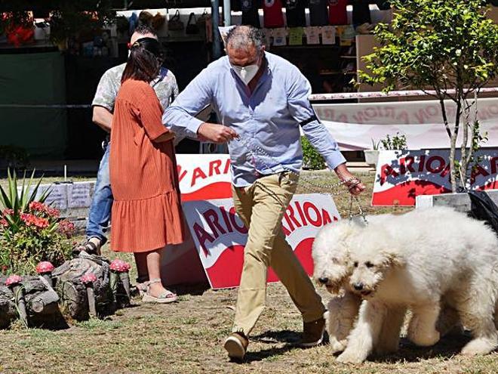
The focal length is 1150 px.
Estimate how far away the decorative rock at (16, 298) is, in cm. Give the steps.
Edge pixels: (17, 274), (23, 326)
Physical size ≈ 33.8 cm
Apparent size = sqrt((23 - 17)^2 + (326 - 274)^2) = 52 px
Depth = focal length * physical size / apparent size = 1150 * 33.8 / 52 = 747.5 cm
